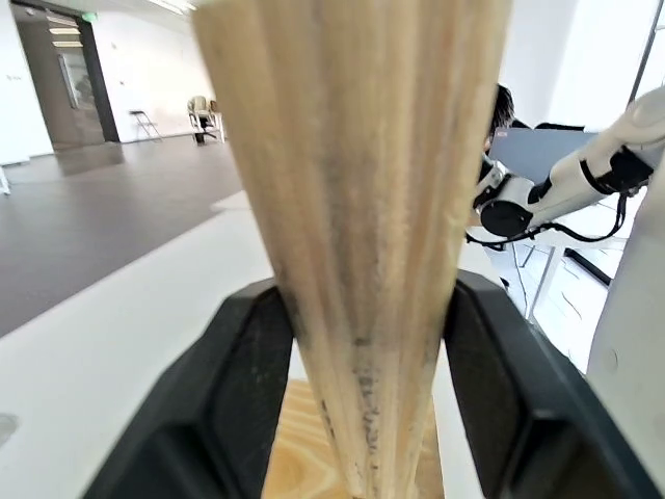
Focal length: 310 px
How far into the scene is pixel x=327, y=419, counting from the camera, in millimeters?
Pixel x=327, y=419 has a depth from the camera of 104 mm.
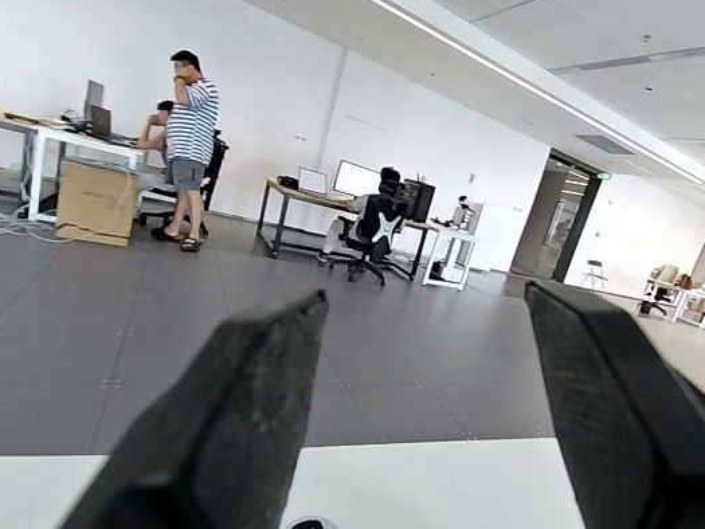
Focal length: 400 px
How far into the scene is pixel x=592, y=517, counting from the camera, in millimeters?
Pixel x=592, y=517 has a depth from the camera of 64 mm.
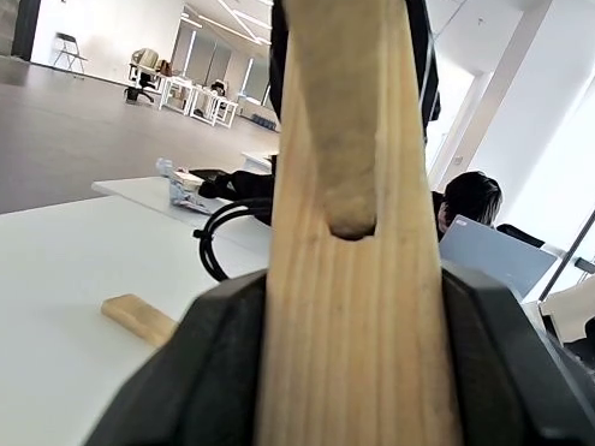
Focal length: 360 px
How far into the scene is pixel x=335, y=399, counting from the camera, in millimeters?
Pixel x=335, y=399 has a depth from the camera of 67 mm.
